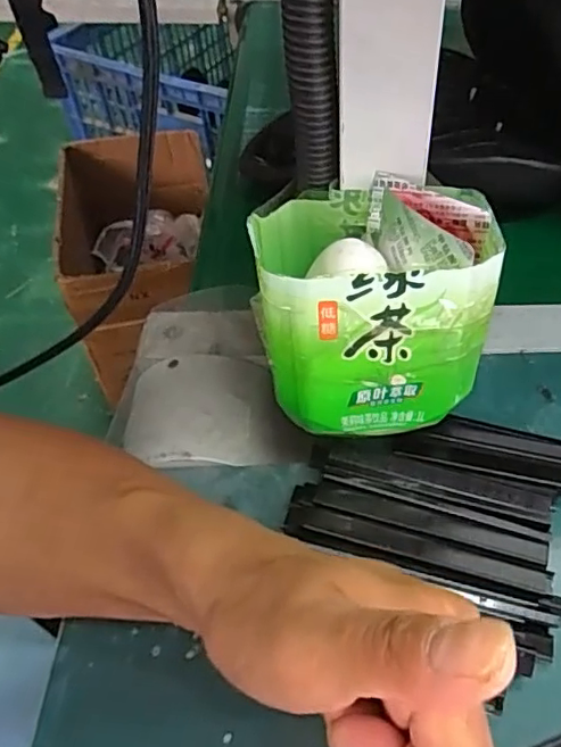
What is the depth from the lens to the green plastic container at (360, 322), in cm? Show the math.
Edge pixels: (378, 175), (378, 436)
Physical size across the line of sight ~ 12.1 cm
Apparent size = 436 - 175 = 261 px
Focal length ~ 640 px
Distance from the camera = focal length * physical size / apparent size = 640 * 12.1 / 261 = 29.7 cm
